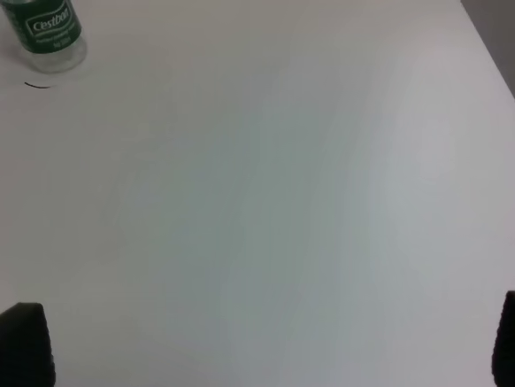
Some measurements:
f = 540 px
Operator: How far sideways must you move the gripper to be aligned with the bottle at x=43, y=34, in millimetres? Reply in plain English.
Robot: Compared with the fingertips, the bottle at x=43, y=34 sits off to the side by 176 mm to the left.
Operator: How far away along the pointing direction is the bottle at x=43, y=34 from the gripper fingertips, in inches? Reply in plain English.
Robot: Ignoring sideways offset, the bottle at x=43, y=34 is ahead of the fingertips along the gripper's pointing direction by 15.2 in.
